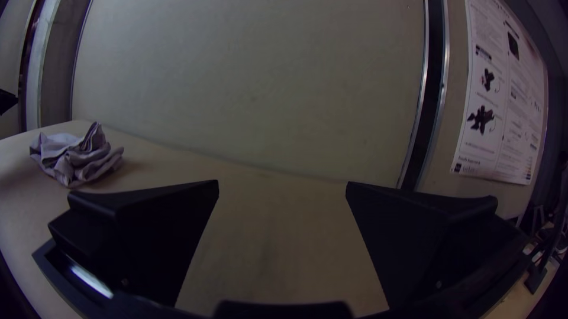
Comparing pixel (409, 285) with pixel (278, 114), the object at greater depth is pixel (278, 114).
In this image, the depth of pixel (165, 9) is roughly 52.0 centimeters.
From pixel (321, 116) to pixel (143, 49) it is 64.9 centimeters.
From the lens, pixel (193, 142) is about 58.6 centimeters away.
